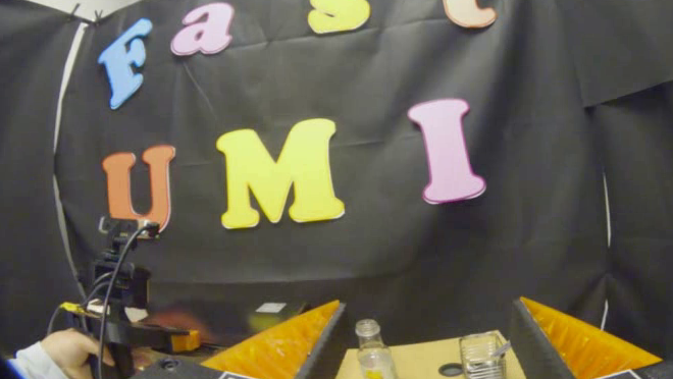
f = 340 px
> Is the surface at column 230, row 101 more remote from the camera than the surface at column 554, row 111?
1: No
2: Yes
2
> ok so the surface at column 597, row 68 and the surface at column 169, row 267, which one is further away from the camera in this shot
1: the surface at column 597, row 68
2: the surface at column 169, row 267
2
> What's the camera's distance to the surface at column 605, row 213?
1: 69 cm
2: 16 cm
3: 34 cm
1
